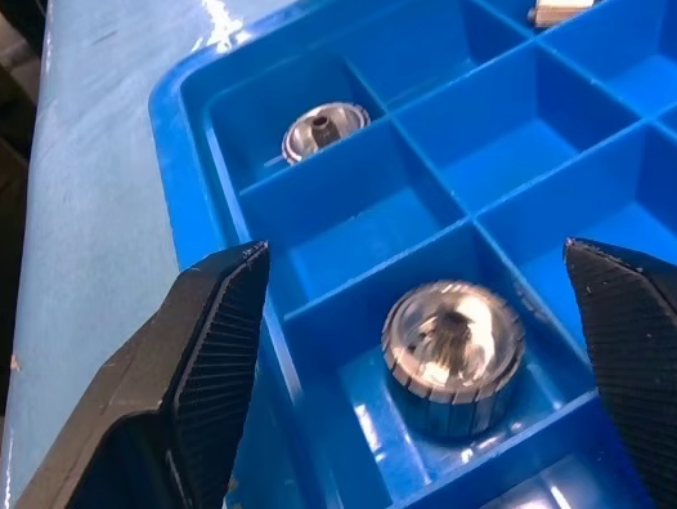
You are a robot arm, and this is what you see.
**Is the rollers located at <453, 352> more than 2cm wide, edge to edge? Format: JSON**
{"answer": true}

